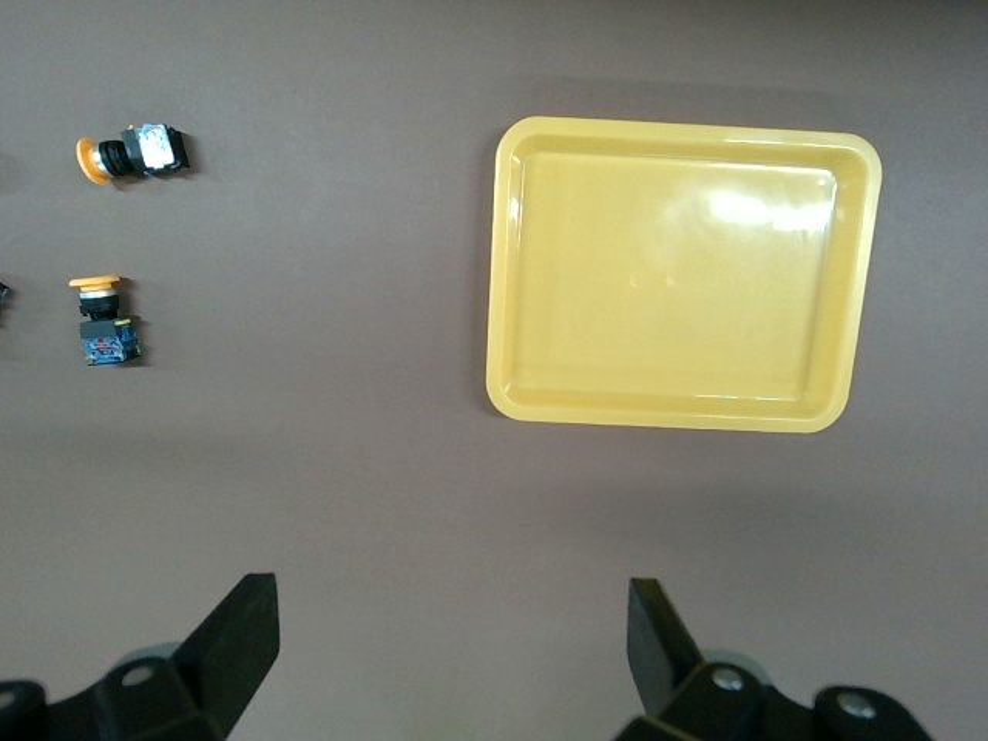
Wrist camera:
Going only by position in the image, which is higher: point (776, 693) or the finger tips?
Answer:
The finger tips.
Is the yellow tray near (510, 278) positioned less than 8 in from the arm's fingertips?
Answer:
Nope.
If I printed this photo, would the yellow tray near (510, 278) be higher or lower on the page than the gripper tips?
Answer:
Higher.
